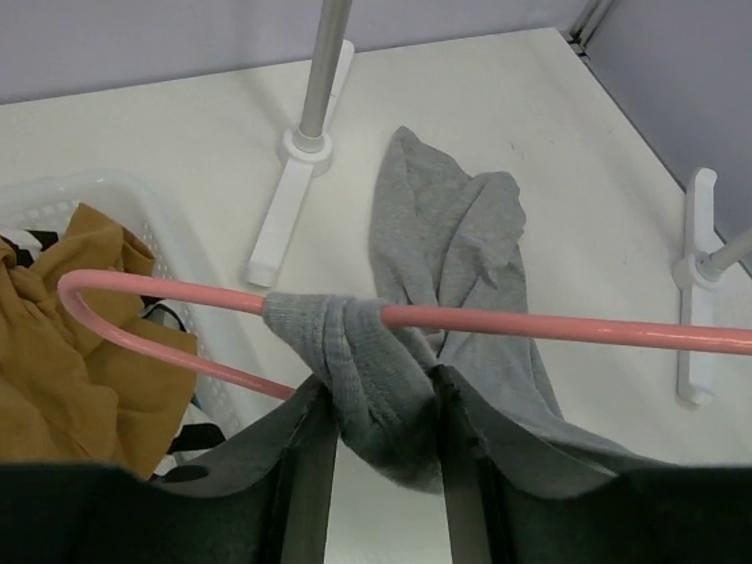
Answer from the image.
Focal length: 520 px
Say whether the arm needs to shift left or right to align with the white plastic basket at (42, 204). Pretty sure it's left.
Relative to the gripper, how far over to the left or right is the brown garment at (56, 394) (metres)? Something like 0.194 m to the left.
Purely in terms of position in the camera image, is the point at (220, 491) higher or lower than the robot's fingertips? The point at (220, 491) is lower in the camera image.
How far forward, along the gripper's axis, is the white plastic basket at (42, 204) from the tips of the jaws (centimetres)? Roughly 23.5 cm.
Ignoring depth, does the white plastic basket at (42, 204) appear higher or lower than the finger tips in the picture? In the picture, the white plastic basket at (42, 204) appears higher than the finger tips.
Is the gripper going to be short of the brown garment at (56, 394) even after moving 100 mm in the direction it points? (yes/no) No.
